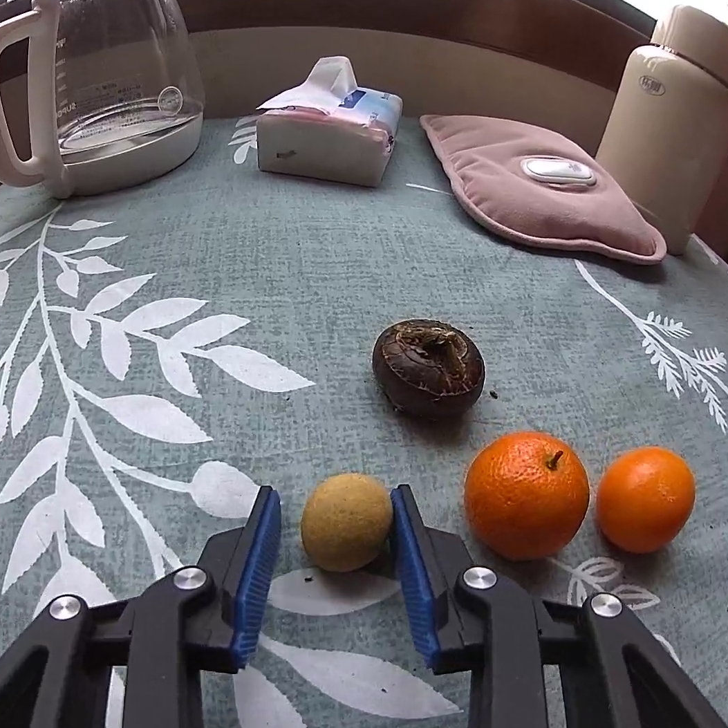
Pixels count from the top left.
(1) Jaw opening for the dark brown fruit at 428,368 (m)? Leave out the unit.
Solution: 0.040
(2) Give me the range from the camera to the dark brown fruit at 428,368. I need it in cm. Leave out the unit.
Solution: 14.2
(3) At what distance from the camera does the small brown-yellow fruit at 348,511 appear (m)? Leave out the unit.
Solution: 0.108
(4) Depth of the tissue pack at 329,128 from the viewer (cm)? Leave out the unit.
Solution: 24.7
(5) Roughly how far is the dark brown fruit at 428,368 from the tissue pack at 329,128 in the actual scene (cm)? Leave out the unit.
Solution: 20.0
